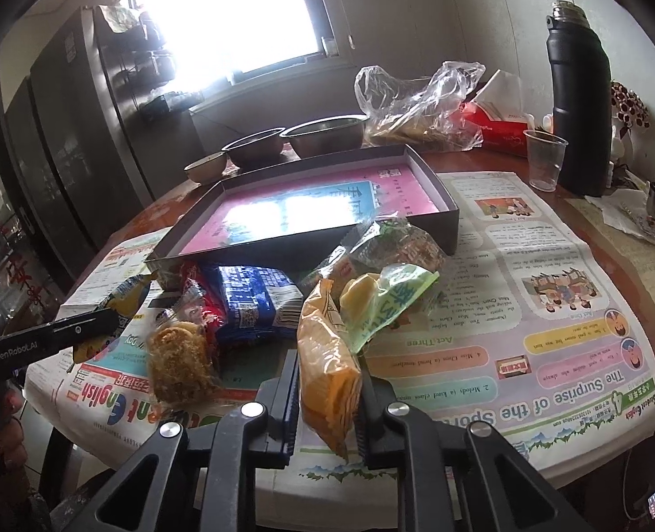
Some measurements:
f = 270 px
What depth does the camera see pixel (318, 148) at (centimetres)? 45.1 cm
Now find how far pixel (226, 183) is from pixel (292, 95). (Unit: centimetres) 111.4 cm
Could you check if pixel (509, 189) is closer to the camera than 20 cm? no
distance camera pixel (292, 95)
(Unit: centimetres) 123.1 cm
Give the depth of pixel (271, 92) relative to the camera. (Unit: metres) 1.213 m
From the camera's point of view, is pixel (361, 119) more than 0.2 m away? yes
